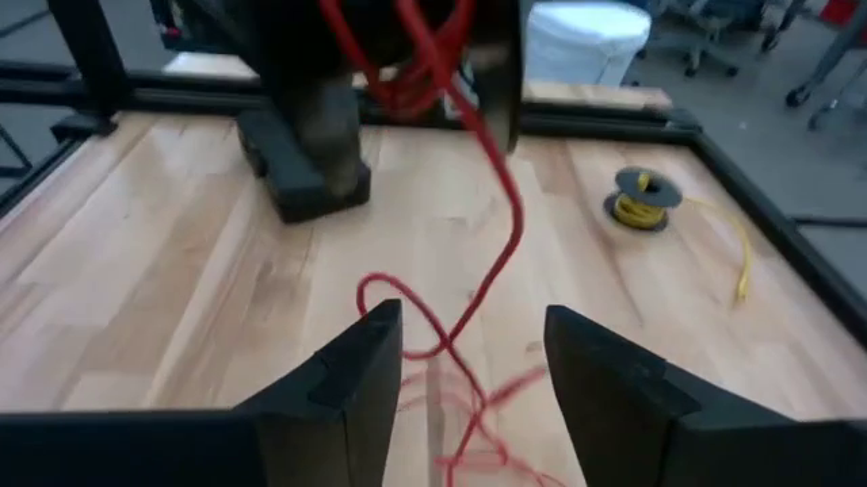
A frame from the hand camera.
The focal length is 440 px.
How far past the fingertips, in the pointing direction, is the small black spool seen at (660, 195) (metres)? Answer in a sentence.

Depth-wise, along the approach, the small black spool seen at (660, 195) lies in front of the fingers by 0.330 m.

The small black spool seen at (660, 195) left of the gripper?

No

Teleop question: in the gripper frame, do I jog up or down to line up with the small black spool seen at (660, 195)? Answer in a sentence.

In the gripper's own frame, the vertical direction toward the small black spool seen at (660, 195) is down.

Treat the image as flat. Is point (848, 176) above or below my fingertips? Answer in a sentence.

Point (848, 176) appears above the fingertips in the image.

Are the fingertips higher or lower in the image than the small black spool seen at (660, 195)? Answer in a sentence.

In the image, the fingertips appear lower than the small black spool seen at (660, 195).

